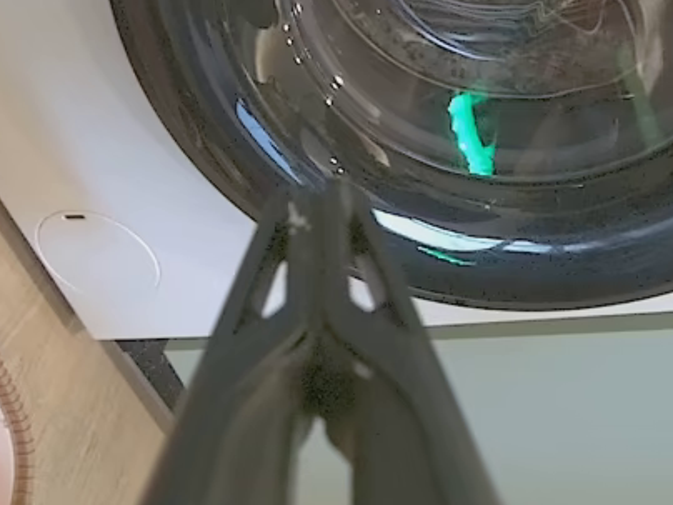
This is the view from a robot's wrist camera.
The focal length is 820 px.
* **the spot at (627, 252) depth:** 54.7 centimetres.
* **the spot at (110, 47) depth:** 53.7 centimetres.
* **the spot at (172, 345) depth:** 81.1 centimetres.
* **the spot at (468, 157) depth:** 54.8 centimetres.
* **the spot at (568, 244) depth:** 55.5 centimetres.
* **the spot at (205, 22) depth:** 47.6 centimetres.
